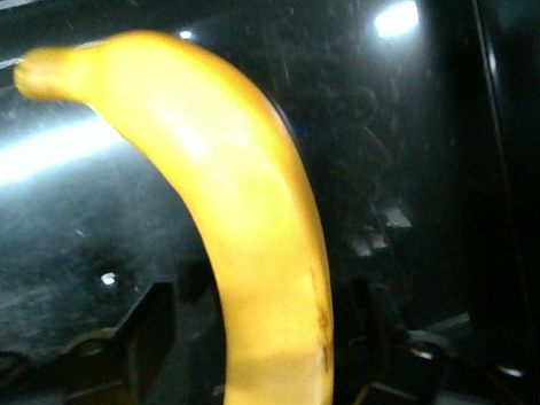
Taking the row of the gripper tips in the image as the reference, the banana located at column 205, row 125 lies above it.
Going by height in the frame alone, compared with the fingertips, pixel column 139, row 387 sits lower.
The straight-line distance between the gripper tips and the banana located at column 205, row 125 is 8.4 cm.
